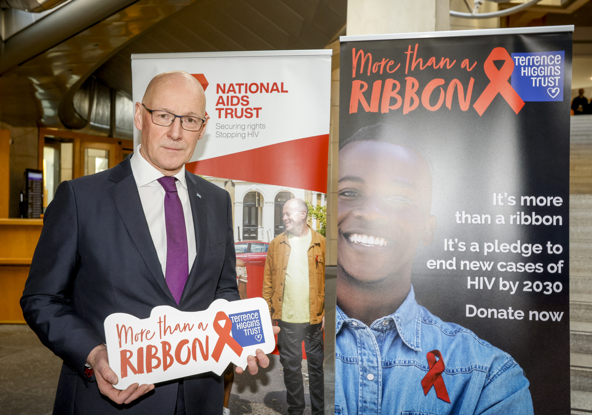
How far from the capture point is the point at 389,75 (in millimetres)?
2186

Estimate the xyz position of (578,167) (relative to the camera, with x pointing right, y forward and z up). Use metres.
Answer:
(4.27, 6.50, 0.61)

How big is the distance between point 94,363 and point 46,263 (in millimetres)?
340

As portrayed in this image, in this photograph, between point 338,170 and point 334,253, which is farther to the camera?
point 334,253

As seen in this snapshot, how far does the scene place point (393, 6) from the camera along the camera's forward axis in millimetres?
2703

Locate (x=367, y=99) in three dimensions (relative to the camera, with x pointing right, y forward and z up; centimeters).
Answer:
(37, 221, 56)

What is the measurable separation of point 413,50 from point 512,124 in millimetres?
608

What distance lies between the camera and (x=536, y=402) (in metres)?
2.01

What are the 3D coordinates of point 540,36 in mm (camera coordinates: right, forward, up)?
(1148, 2012, 801)

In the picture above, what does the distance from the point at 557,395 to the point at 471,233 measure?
83cm

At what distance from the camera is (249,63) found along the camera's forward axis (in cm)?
240

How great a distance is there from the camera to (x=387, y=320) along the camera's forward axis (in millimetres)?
2170

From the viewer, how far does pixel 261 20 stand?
604cm

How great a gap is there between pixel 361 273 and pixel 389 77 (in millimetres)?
1011

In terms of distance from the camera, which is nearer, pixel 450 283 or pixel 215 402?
pixel 215 402

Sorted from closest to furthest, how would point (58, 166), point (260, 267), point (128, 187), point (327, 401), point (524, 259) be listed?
point (128, 187) → point (524, 259) → point (260, 267) → point (327, 401) → point (58, 166)

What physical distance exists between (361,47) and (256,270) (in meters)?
1.33

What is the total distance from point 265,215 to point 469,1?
5.89m

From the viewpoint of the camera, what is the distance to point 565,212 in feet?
6.59

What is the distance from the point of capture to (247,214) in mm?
2439

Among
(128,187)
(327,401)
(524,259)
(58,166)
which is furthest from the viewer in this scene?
(58,166)

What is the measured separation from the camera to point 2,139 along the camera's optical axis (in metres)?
6.44
